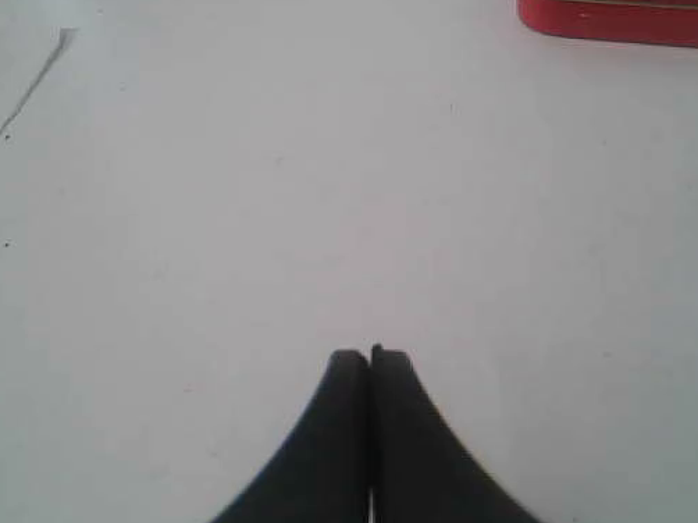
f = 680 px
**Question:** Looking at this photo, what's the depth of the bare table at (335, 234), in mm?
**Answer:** 324 mm

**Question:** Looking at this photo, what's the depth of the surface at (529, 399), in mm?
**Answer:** 255 mm

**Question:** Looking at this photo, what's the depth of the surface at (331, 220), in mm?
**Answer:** 330 mm

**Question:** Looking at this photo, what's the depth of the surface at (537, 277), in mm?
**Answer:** 292 mm

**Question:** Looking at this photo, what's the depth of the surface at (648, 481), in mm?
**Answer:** 234 mm

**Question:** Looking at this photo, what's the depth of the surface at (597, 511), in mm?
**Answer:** 231 mm

